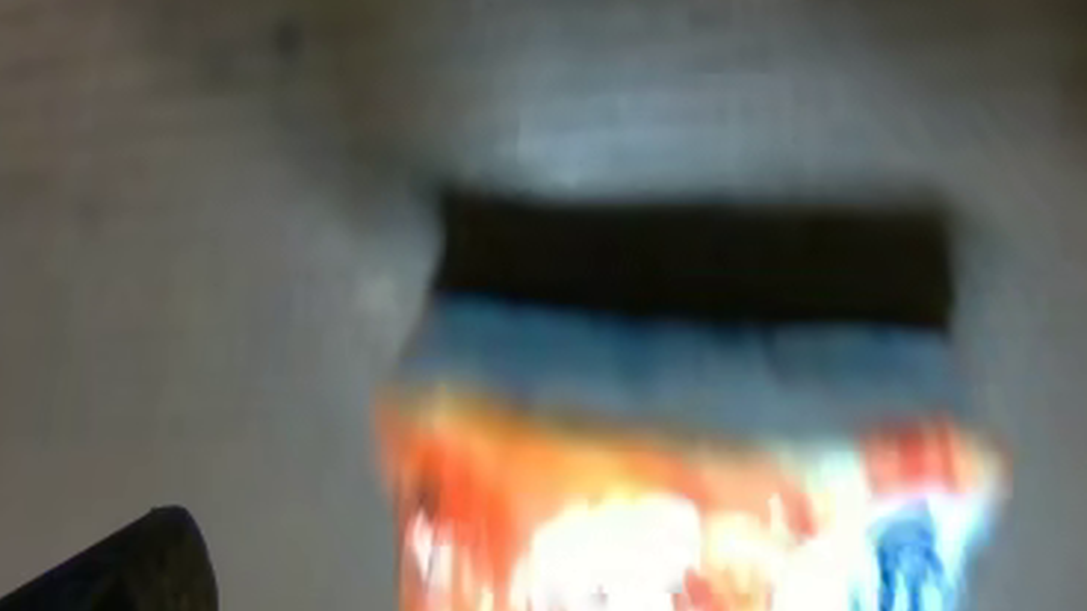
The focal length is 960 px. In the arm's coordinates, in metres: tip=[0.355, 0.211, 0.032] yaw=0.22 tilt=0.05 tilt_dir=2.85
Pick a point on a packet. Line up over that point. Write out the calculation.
Packet: at (683, 565)
Going straight down, the gripper lands at: (678, 484)
Gap right in the image ≈ 0.001 m
Gap up in the image ≈ -0.009 m
Image right, in the arm's axes = (cos(yaw), sin(yaw)) = (cos(0.22), sin(0.22)) = (0.976, 0.218)
Image up, in the arm's axes = (-sin(yaw), cos(yaw)) = (-0.218, 0.976)
Move = gap right × image right + gap up × image up = 0.001 × (0.976, 0.218) + (-0.009) × (-0.218, 0.976) = (0.003, -0.009) m
New position = tip + move = (0.355, 0.211) + (0.003, -0.009) = (0.358, 0.202) m
Length of the move = √(0.003² + (-0.009)²) = 0.009 m
Lined up to begin with (within 0.02 m)? 0.009 < 0.02, so yes
